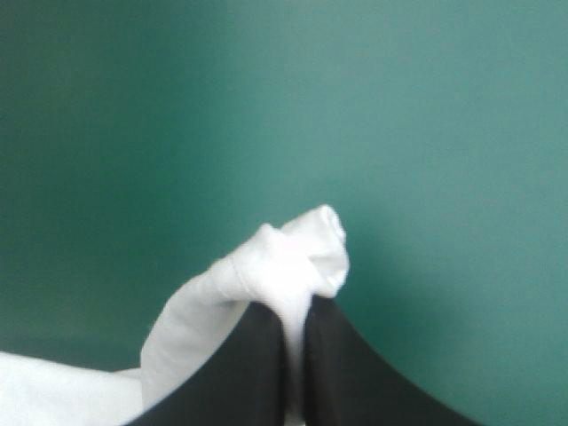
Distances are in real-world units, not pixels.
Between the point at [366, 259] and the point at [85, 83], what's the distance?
About 15.5 cm.
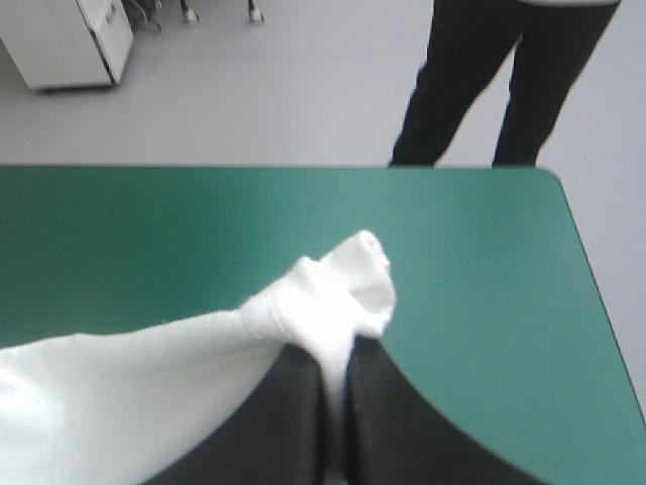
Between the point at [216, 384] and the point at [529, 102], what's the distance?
About 118.4 cm.
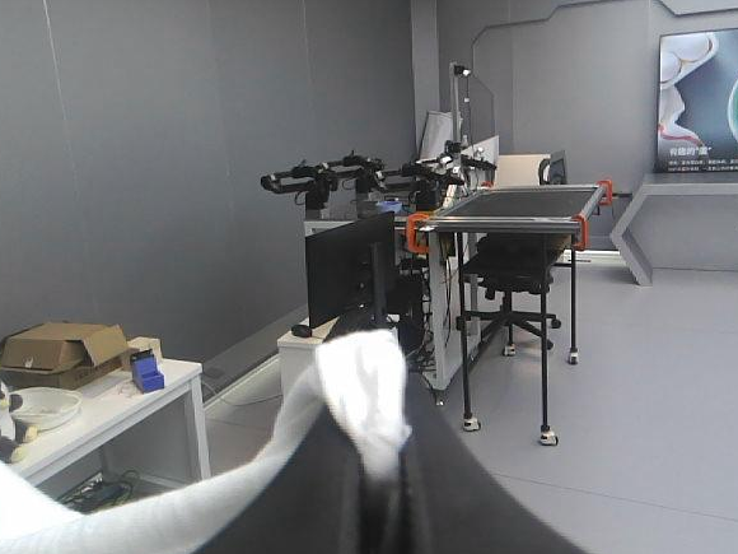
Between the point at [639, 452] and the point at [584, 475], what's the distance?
About 28.8 cm.
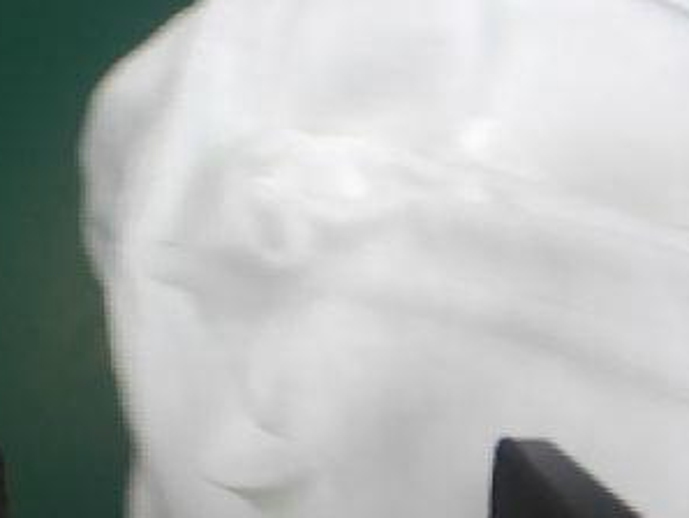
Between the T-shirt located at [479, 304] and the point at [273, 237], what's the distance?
About 4.3 cm.
